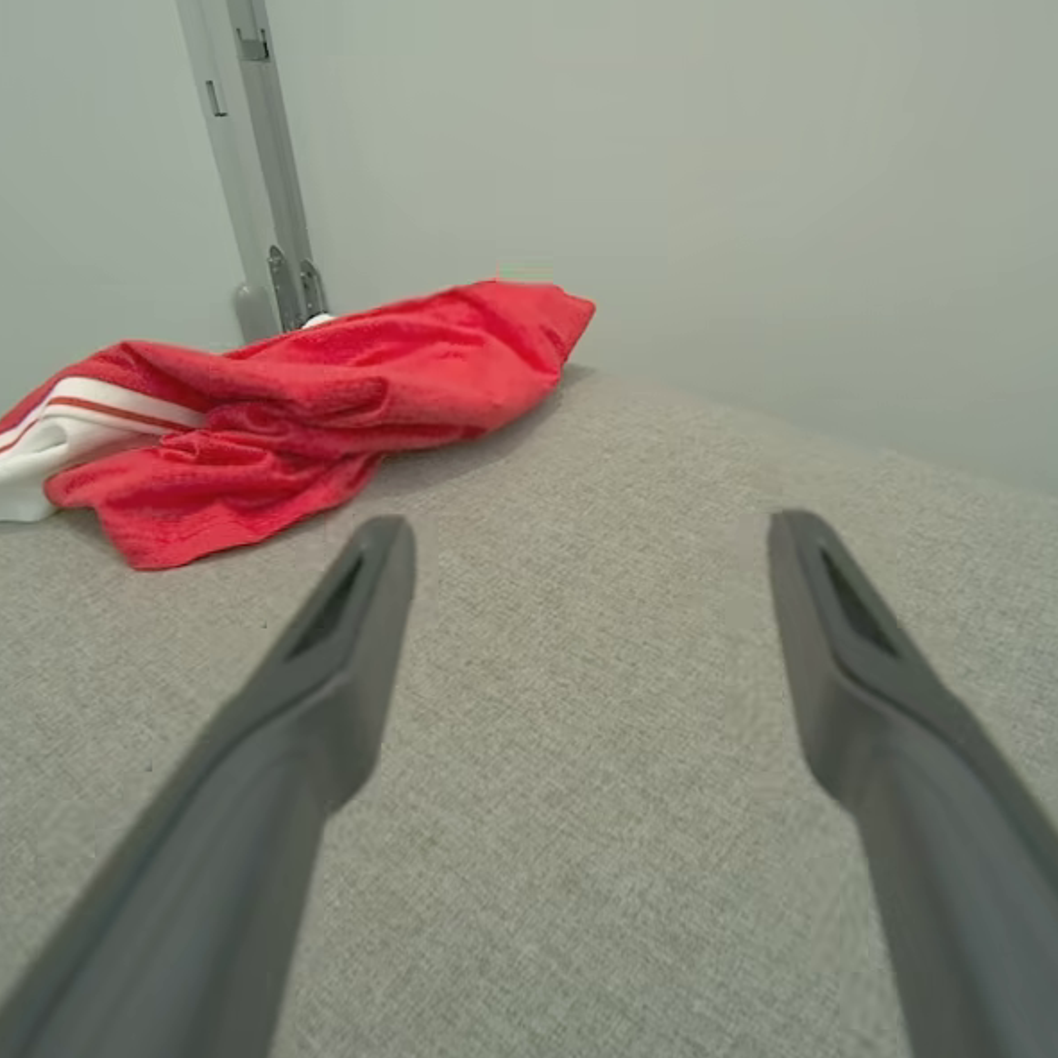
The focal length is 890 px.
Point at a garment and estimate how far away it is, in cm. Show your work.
Location: (303, 400)
Endpoints: (241, 347), (273, 536)
Size in pixels = √((273 - 241)² + (536 - 347)²) = 192 px
Real size ≈ 7.7 cm
Depth = focal length × real size / size in pixels = 890 × 7.7 / 192 = 35.7 cm
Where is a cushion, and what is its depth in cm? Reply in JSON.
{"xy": [1017, 688], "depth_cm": 26.0}
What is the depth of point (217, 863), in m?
0.066
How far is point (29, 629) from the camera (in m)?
0.319
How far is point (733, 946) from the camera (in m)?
0.199
